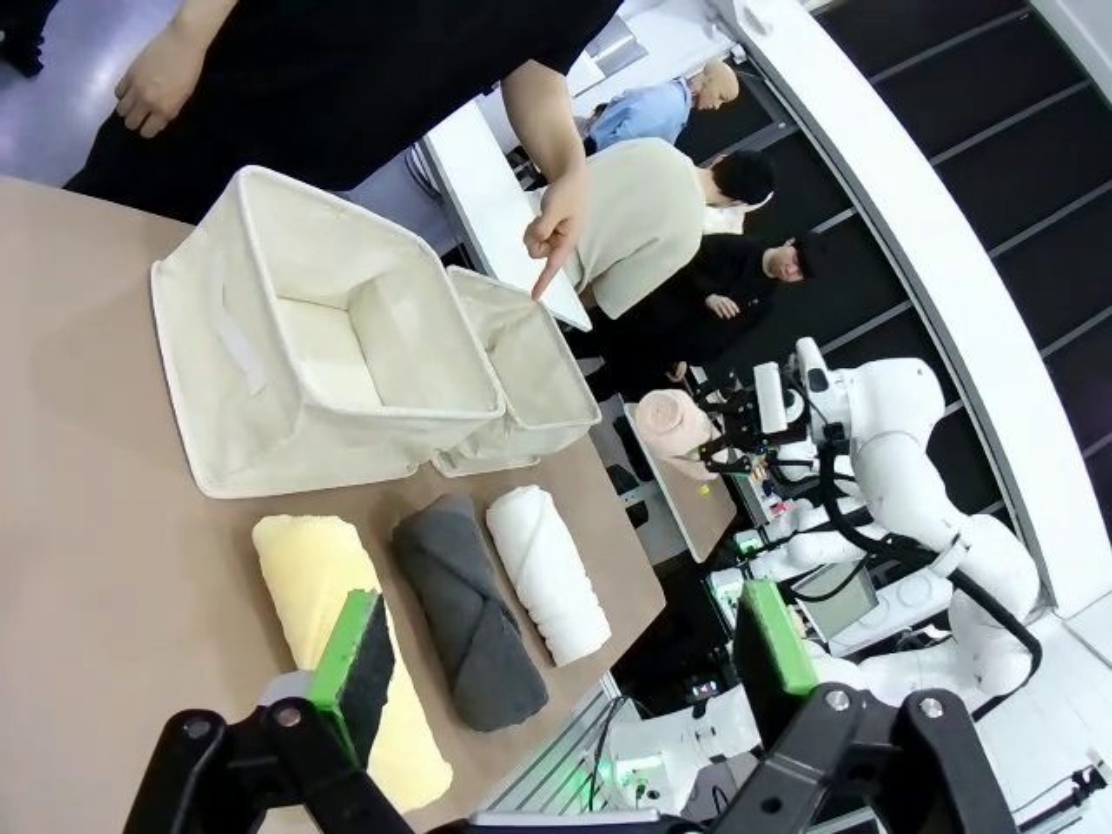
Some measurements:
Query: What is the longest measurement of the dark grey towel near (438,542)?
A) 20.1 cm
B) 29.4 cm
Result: A
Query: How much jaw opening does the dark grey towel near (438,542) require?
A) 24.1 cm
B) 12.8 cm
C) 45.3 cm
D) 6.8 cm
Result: D
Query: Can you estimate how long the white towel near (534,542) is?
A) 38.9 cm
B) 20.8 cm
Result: B
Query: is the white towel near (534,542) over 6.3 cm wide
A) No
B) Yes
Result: B
